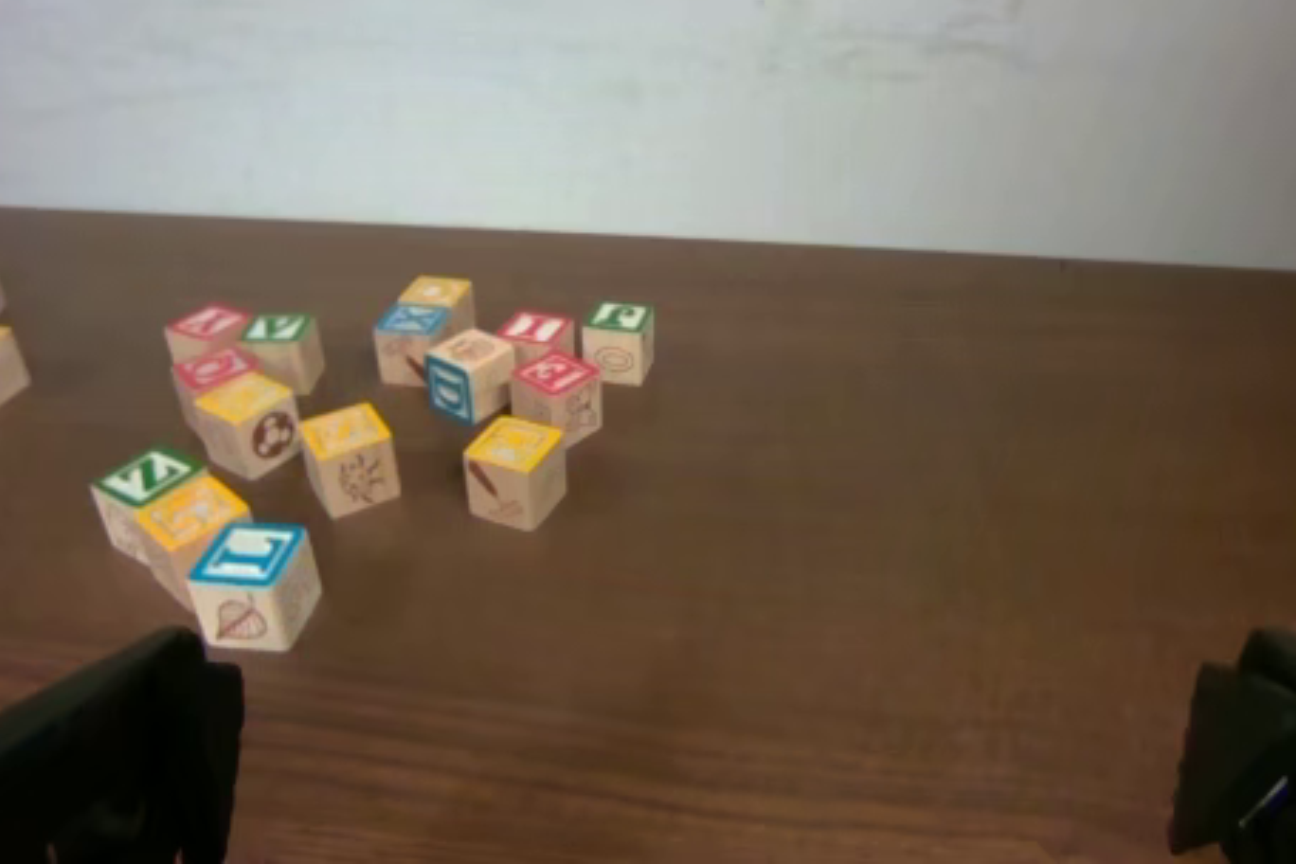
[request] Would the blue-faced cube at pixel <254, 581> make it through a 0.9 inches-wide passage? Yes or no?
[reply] No
